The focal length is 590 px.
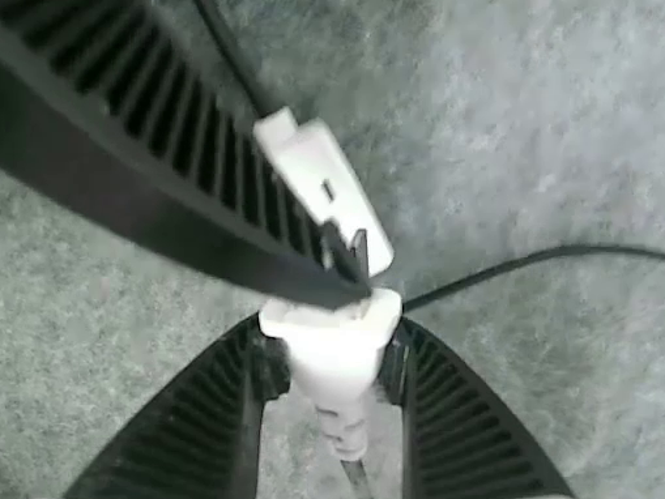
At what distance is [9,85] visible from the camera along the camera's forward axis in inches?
2.57

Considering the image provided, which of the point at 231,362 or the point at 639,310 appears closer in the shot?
the point at 231,362

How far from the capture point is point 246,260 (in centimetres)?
8.2

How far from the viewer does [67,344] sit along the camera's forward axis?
207 millimetres

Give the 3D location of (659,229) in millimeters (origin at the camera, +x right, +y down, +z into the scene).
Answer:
(121, -7, 211)

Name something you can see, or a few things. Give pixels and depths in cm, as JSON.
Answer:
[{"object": "white two-prong plug", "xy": [332, 374], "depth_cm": 12.2}, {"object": "white connector", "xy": [323, 191], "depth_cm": 17.6}]

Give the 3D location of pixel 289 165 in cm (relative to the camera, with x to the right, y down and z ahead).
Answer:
(-1.3, -2.5, 17.3)

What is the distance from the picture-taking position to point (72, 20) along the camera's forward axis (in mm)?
73

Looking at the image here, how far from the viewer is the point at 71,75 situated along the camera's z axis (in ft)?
0.23

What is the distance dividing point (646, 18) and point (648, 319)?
11.0 centimetres

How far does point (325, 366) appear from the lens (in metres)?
0.12

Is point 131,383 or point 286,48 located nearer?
point 286,48

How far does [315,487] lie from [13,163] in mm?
190

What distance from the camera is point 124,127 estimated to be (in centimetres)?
7.2

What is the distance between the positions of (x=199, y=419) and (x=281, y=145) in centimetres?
9.6

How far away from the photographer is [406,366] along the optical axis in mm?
116

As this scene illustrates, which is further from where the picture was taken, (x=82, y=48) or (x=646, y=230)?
(x=646, y=230)

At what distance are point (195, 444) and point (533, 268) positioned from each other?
0.504ft
